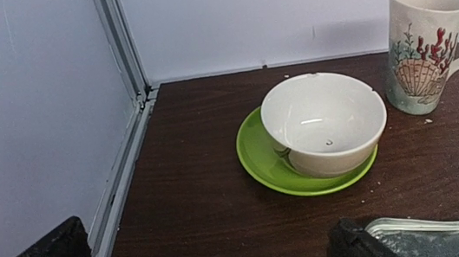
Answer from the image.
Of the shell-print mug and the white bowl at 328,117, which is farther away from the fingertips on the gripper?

the shell-print mug

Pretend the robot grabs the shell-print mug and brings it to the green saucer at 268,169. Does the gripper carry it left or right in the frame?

left

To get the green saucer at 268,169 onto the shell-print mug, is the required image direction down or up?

up

